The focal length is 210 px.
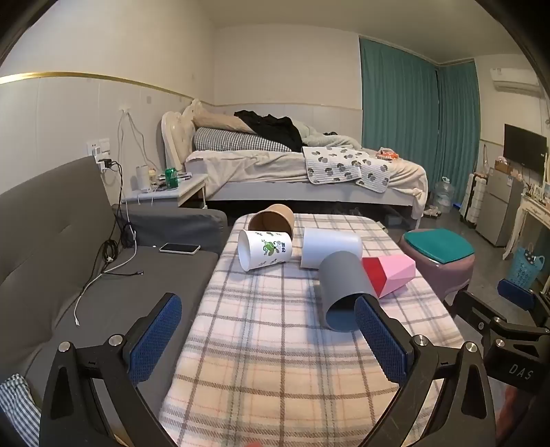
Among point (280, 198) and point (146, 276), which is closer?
point (146, 276)

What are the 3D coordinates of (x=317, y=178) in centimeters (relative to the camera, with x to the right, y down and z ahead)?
(35.9, -40.6, 143.2)

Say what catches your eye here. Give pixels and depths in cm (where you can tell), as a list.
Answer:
- plain white cup [330, 247]
- phone [179, 248]: 80.8 cm
- grey cup [344, 285]: 23.2 cm
- brown paper cup [272, 218]: 41.3 cm
- plaid-covered table [268, 344]: 23.2 cm
- grey sofa [69, 240]

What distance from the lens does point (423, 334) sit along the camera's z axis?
214mm

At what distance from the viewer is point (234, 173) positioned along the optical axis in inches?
57.71

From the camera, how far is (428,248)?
1.616 feet

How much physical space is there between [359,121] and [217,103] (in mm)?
2036

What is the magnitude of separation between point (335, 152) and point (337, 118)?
60.47 inches

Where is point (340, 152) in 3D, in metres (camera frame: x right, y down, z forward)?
(0.565, -0.639, 1.470)

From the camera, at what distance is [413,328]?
0.745 ft

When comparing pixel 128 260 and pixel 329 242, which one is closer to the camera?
pixel 329 242

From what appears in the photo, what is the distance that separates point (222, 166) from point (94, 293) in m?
1.187

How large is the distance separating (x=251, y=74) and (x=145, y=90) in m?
1.884

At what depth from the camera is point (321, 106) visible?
96.96 inches

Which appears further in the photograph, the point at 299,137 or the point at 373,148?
the point at 373,148

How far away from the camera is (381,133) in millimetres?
2586

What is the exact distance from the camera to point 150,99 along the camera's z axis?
108.6 cm

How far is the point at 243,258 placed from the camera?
1.252ft
